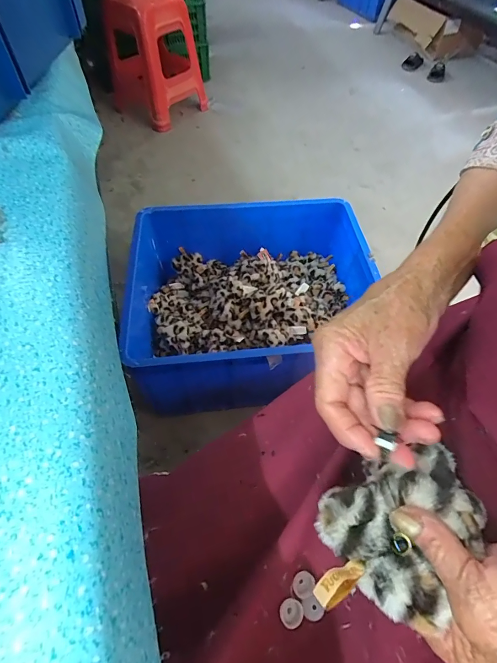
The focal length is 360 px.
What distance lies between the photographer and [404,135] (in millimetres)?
1625

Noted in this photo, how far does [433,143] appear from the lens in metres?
1.57

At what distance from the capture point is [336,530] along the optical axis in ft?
0.72

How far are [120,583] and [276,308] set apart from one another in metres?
0.76

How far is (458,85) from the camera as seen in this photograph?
1672mm

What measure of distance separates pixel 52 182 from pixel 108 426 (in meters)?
0.19

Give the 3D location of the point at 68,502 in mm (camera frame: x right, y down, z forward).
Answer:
(-71, 67, 147)

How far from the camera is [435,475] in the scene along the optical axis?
0.24 m

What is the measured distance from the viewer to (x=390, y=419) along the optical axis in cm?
20.8

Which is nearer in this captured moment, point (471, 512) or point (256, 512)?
point (471, 512)

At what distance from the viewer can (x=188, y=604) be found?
26.4cm

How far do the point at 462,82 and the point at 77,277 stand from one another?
2200 mm

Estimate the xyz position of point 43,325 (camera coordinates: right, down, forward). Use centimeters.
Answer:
(-10.8, -0.3, 19.3)

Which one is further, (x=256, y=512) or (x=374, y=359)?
(x=256, y=512)

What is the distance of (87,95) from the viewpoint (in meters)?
0.39

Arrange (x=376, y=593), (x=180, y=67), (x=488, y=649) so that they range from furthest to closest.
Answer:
(x=180, y=67) → (x=376, y=593) → (x=488, y=649)

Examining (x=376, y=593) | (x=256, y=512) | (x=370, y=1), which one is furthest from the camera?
(x=370, y=1)

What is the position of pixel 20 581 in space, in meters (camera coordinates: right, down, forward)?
(-0.080, 0.088, 0.133)

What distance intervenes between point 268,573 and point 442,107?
6.753 ft

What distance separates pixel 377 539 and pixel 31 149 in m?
0.37

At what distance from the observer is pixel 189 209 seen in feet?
3.12

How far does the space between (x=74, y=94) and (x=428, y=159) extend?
5.238 ft

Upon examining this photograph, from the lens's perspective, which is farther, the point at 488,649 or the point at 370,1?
the point at 370,1
